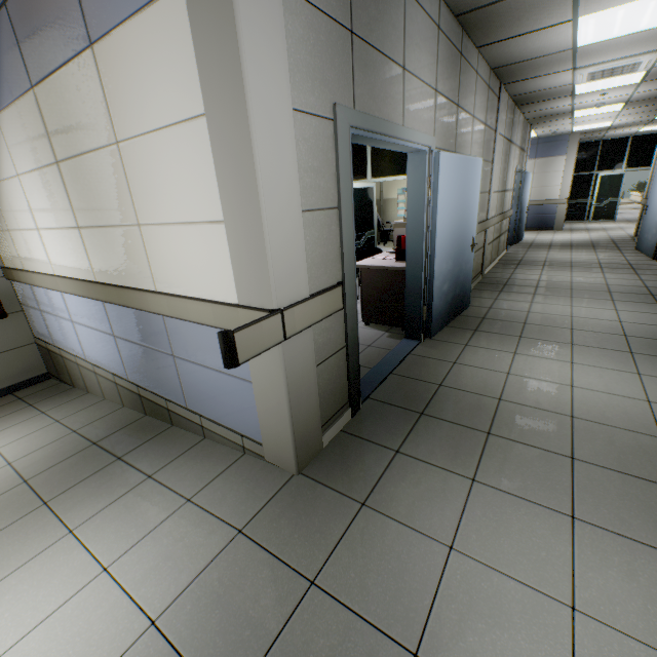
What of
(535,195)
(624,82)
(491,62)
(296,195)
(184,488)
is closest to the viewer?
(296,195)

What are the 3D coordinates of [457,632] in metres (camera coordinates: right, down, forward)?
(0.52, 1.24, 1.33)

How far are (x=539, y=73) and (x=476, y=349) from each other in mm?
4720

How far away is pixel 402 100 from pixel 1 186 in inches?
166

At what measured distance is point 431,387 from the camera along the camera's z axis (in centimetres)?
304

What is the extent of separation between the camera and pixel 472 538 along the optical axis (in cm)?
169

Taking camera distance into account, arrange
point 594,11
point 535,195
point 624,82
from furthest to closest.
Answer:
point 535,195 > point 624,82 > point 594,11

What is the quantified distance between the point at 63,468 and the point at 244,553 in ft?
6.57

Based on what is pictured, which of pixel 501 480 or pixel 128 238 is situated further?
pixel 128 238

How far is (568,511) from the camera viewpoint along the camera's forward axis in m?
1.79

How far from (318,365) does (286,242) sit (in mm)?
864

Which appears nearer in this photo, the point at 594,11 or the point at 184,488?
the point at 184,488

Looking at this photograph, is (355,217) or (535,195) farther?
(535,195)

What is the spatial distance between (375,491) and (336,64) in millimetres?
2530

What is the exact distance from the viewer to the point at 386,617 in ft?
4.59

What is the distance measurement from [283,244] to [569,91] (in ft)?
25.5

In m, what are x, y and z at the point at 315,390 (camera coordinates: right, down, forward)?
(-0.09, 0.41, 2.18)

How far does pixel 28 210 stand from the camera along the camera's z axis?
3.34 meters

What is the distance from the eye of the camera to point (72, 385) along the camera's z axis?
15.0ft

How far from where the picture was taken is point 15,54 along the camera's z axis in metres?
2.43

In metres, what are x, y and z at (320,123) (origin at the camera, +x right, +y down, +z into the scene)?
(-0.04, -1.16, 1.86)

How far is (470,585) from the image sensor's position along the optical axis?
58.7 inches

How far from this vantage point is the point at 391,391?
9.90ft
